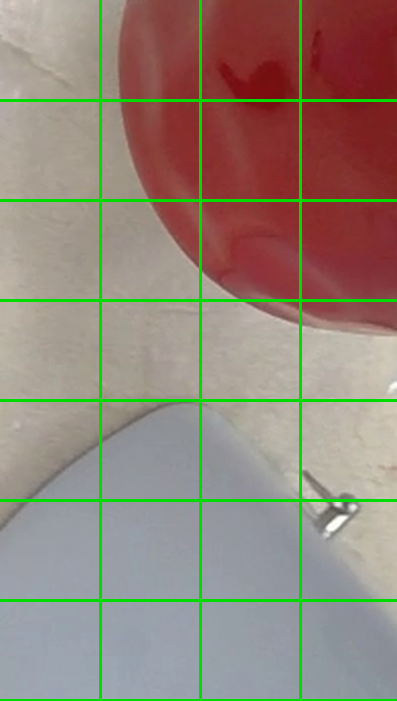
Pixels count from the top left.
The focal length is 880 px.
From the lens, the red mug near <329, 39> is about 84 mm away.
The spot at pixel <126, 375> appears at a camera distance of 225 mm.
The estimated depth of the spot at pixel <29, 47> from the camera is 204 mm.
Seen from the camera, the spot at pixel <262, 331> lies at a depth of 234 mm.
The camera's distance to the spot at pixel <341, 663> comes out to 140 mm.
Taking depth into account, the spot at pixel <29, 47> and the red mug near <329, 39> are 136 mm apart.
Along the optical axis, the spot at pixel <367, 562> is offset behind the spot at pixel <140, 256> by 37 mm.
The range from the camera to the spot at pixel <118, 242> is 218 mm.
